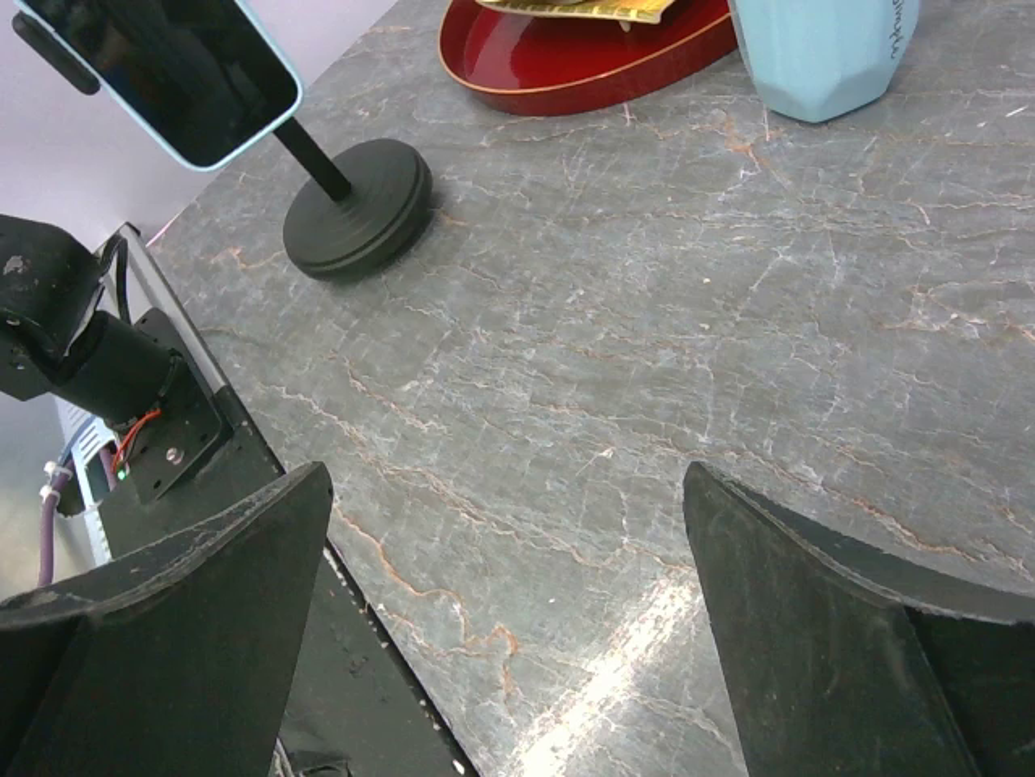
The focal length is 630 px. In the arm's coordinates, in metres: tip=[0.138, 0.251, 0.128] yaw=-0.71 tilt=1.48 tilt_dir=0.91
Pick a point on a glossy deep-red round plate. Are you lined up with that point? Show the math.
Glossy deep-red round plate: pixel (529, 65)
Where the gripper would land if it went straight down: (645, 606)
Error right in the image: about -0.033 m
Error up in the image: about 0.387 m
Image right, in the arm's axes = (cos(yaw), sin(yaw)) = (cos(-0.71), sin(-0.71)) = (0.758, -0.652)
Image up, in the arm's axes = (-sin(yaw), cos(yaw)) = (0.652, 0.758)
Move = error right * image right + error up * image up = -0.033 * (0.758, -0.652) + 0.387 * (0.652, 0.758) = (0.227, 0.315) m
Goal = tip + move = (0.138, 0.251) + (0.227, 0.315) = (0.365, 0.566) m
Distance to move = sqrt(0.227^2 + 0.315^2) = 0.388 m
Lined up (within 0.02 m)? 0.388 >= 0.02, so no
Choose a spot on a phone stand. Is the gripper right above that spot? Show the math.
Phone stand: pixel (353, 219)
Where the gripper would land if it went straight down: (645, 606)
Error right in the image: about -0.152 m
Error up in the image: about 0.256 m
Image right, in the arm's axes = (cos(yaw), sin(yaw)) = (cos(-0.71), sin(-0.71)) = (0.758, -0.652)
Image up, in the arm's axes = (-sin(yaw), cos(yaw)) = (0.652, 0.758)
Move = error right * image right + error up * image up = -0.152 * (0.758, -0.652) + 0.256 * (0.652, 0.758) = (0.052, 0.293) m
Goal = tip + move = (0.138, 0.251) + (0.052, 0.293) = (0.190, 0.544) m
Distance to move = sqrt(0.052^2 + 0.293^2) = 0.298 m
Lined up (within 0.02 m)? 0.298 >= 0.02, so no
